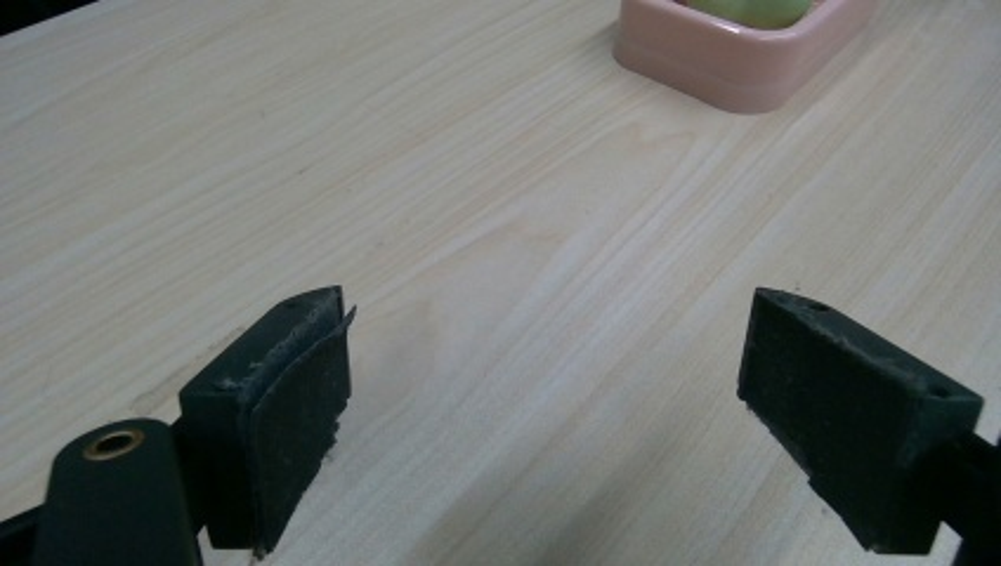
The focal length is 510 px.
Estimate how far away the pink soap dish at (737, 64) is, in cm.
22.6
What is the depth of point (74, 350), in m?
0.17
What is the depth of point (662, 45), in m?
0.23
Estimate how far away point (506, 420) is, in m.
0.15
